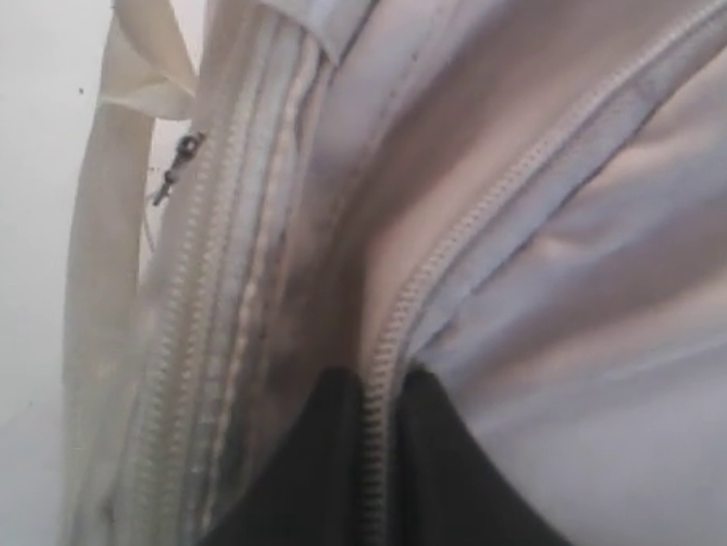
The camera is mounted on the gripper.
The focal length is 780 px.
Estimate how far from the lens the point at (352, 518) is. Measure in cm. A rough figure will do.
Close to 8 centimeters.

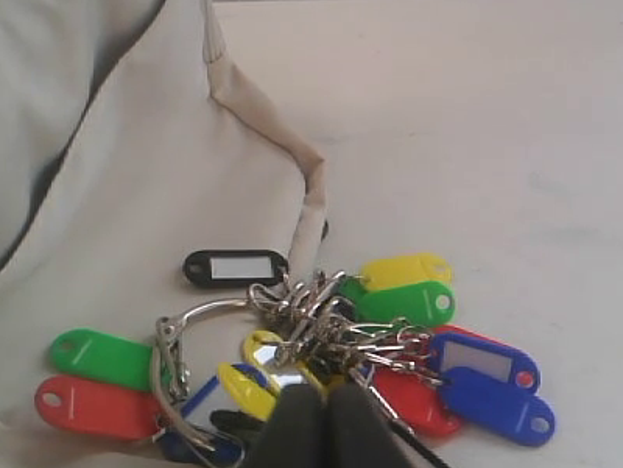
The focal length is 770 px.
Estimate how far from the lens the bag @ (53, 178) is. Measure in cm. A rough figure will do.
Close to 26 centimeters.

